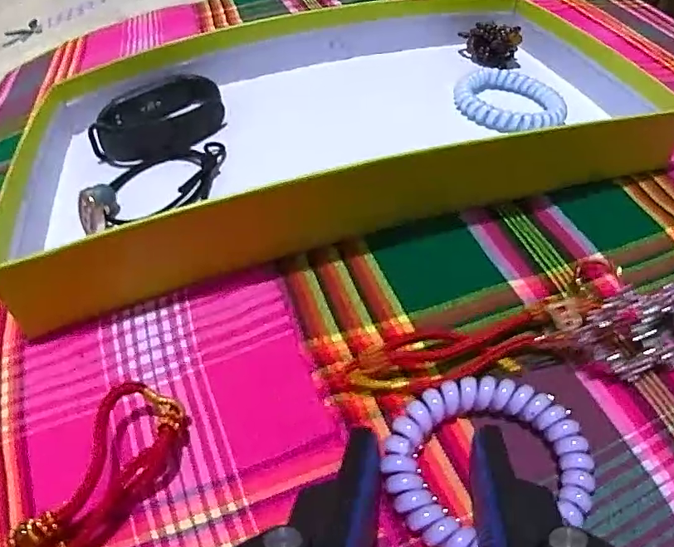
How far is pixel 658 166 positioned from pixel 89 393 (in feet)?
0.80

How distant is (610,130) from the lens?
0.17 metres

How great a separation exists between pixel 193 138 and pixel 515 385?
17.2 cm

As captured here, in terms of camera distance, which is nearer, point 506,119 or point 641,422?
point 641,422

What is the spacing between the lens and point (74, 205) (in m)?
0.21

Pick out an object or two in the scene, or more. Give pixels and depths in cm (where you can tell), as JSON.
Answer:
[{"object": "pale blue coil", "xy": [510, 99]}, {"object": "green tray", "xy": [347, 173], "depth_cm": 15.1}, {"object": "lilac spiral coil band", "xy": [513, 406]}, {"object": "rhinestones", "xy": [637, 331], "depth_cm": 13.0}, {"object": "red thread bracelet", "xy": [98, 489]}, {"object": "black cord bracelet", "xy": [156, 194]}]

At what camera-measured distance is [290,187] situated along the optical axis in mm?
148

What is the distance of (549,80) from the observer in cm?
25.4

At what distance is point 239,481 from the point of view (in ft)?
0.40

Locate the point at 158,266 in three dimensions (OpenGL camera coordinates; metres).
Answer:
(-0.056, 0.003, -0.154)

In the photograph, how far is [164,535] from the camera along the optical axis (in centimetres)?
11.2

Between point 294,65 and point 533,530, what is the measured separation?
0.26 meters

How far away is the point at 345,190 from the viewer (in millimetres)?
155

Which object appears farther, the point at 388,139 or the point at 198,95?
the point at 198,95

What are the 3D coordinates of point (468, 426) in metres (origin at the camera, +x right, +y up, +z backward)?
(0.034, -0.040, -0.127)

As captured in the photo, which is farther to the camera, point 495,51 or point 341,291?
point 495,51

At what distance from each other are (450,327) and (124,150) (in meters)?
0.16

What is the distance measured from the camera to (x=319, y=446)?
0.414ft
